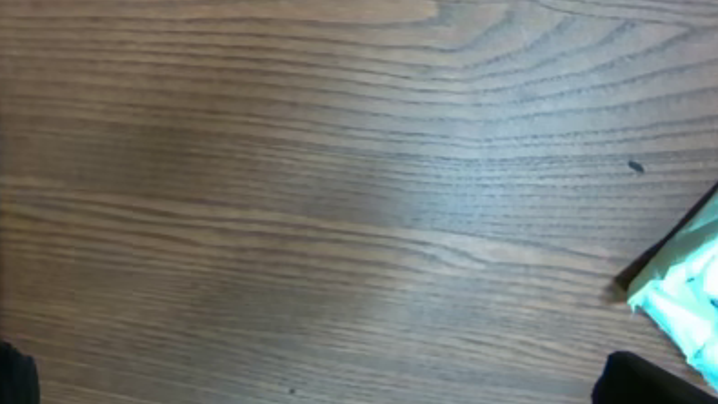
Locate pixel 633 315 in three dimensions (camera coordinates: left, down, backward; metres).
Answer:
(-0.144, 0.059, -0.328)

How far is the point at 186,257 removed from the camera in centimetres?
32.3

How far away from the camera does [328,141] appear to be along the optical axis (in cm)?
31.8

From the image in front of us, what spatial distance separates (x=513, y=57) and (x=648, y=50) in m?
0.069

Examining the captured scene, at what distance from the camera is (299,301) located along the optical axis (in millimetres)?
325

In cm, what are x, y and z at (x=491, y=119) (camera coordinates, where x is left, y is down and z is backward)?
(-6.9, -4.4, -31.8)

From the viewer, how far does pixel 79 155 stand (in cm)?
31.8

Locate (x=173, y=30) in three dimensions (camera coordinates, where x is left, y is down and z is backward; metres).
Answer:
(0.102, -0.095, -0.313)

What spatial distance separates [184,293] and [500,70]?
0.210 meters

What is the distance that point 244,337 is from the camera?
0.327 meters

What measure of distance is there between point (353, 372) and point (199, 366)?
8.6cm

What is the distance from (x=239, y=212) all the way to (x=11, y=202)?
0.431 feet

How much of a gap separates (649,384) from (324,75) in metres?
0.254

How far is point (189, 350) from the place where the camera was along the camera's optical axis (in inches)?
12.89

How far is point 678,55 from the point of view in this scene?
31.7 centimetres

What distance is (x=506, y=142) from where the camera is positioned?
0.320 metres

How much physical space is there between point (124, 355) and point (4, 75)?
17.3 centimetres

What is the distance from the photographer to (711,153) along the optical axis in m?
0.321
